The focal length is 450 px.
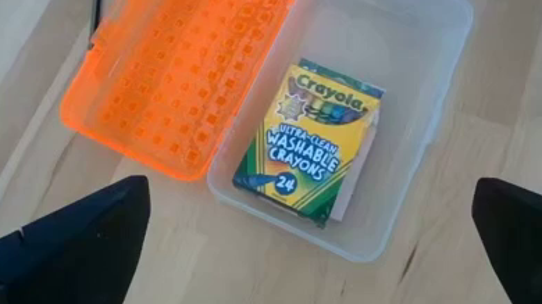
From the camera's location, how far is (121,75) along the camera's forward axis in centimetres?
38.7

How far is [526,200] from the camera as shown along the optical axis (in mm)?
90

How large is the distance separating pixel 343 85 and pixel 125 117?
18.4 centimetres

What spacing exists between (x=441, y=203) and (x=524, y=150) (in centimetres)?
7.7

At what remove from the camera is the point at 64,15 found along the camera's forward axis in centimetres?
41.4

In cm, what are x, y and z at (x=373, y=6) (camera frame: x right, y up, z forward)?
(8.8, 12.5, 38.0)

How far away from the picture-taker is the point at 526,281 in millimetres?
89

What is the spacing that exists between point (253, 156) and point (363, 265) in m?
0.113

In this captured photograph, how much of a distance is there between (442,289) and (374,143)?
115 millimetres

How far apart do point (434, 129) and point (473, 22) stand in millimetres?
102

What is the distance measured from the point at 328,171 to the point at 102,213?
0.764 ft

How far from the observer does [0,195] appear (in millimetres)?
375

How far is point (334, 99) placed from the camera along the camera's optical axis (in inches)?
12.73

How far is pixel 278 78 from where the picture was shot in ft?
1.155

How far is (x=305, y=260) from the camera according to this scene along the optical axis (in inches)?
13.29

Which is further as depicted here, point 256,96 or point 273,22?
point 273,22

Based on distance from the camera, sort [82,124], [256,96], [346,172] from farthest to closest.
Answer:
[82,124] → [256,96] → [346,172]

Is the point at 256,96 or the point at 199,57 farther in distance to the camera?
the point at 199,57

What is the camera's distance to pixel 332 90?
1.069 ft

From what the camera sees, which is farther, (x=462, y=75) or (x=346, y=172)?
(x=462, y=75)

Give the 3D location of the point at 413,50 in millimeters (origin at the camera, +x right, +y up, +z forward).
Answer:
(118, 84, 367)

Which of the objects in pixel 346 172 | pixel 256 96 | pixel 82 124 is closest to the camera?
pixel 346 172

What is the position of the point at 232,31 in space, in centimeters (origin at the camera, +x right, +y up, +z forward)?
(-3.3, 10.6, 38.7)
